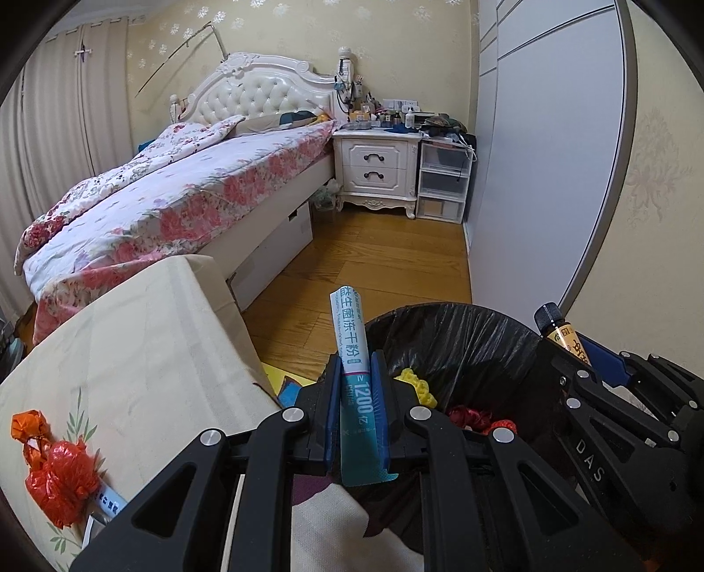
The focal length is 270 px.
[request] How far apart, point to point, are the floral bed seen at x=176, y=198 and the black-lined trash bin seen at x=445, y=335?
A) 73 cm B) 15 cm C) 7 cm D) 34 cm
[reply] A)
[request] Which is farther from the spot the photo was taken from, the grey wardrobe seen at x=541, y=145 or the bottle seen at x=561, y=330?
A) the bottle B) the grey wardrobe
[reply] B)
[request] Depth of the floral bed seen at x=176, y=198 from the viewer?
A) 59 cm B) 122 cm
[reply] A)
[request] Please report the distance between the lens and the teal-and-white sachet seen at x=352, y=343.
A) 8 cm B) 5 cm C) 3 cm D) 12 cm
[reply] D)
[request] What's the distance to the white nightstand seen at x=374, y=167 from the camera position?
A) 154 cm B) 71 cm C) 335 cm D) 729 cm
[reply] A)
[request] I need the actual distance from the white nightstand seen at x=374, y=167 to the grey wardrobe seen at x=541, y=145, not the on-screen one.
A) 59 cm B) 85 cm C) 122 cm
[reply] C)
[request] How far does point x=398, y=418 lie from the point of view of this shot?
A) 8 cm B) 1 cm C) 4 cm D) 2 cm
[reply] A)
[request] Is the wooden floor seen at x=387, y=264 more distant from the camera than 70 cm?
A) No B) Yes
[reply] B)
